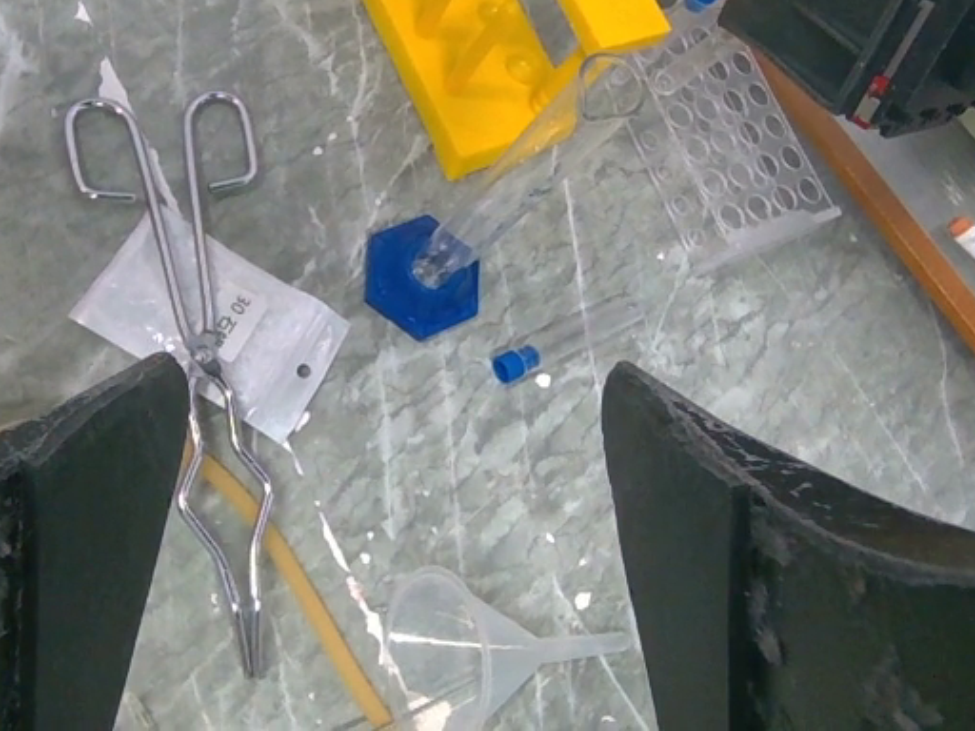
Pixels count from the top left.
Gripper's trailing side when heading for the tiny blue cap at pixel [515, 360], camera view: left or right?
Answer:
left
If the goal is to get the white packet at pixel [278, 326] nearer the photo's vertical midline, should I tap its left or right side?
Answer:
left
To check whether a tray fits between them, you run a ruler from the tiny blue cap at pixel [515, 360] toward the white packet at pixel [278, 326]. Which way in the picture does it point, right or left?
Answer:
left
